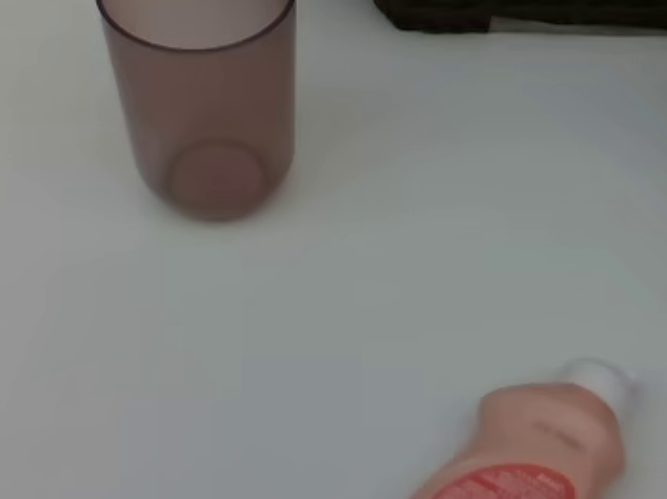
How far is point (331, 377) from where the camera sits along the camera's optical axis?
425mm

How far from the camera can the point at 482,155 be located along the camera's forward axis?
1.612ft

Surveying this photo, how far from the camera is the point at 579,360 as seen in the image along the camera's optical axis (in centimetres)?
40.8

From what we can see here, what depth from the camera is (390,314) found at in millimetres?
442

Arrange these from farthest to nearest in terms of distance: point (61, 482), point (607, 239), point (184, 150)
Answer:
1. point (607, 239)
2. point (184, 150)
3. point (61, 482)

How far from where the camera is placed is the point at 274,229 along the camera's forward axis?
465 mm

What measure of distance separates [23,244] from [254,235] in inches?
3.55

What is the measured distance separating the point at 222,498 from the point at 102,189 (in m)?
0.147

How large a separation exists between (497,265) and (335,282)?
0.216 feet

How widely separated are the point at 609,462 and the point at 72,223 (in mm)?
229

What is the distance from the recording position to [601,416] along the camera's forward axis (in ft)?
1.259

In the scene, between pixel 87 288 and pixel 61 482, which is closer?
pixel 61 482

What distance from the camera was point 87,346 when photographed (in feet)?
1.412

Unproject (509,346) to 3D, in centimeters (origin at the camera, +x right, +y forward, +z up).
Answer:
(6.7, 43.4, -3.7)

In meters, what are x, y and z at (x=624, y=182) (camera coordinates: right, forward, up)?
(0.124, 0.484, 0.028)

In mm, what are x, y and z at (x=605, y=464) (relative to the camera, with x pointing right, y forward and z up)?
(91, 378, -72)

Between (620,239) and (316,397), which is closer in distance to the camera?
(316,397)

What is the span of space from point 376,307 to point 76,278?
0.117 metres

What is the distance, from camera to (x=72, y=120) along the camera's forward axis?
1.631 feet

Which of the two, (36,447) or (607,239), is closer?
(36,447)

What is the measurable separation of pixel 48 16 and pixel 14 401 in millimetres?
200

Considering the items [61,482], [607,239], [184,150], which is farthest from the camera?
[607,239]

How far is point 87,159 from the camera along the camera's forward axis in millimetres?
485
